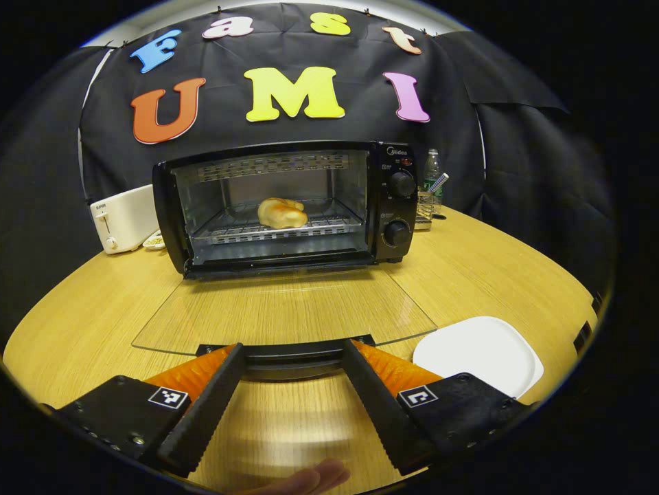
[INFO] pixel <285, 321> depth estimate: 200 mm.
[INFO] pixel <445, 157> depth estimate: 720 mm.
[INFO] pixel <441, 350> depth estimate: 152 mm.
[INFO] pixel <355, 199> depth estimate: 294 mm.
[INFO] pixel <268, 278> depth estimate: 271 mm.
